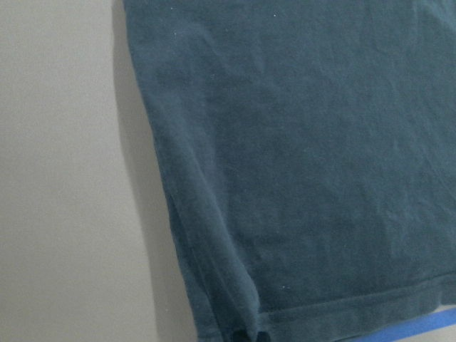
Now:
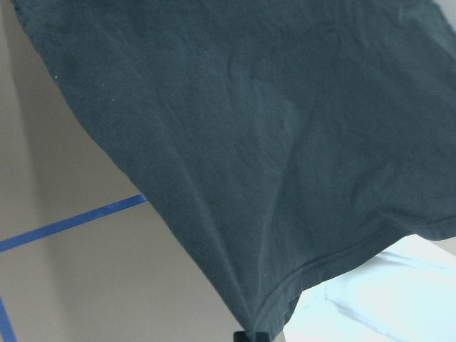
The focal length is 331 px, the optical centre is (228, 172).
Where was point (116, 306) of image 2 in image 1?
out of view
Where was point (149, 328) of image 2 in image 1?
out of view
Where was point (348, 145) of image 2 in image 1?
out of view
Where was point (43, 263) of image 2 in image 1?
out of view
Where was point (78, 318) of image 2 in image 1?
out of view
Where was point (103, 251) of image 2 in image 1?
out of view
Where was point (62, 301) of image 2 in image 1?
out of view
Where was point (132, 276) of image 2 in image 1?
out of view
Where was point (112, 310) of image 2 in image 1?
out of view
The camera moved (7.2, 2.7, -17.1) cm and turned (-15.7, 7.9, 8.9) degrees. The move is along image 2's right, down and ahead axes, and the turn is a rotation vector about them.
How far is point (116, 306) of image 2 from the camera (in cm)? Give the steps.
In image 1: out of view, so can't triangulate
Estimated depth ≈ 34.2 cm
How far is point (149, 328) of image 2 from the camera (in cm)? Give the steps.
In image 1: out of view, so can't triangulate
Estimated depth ≈ 35.4 cm
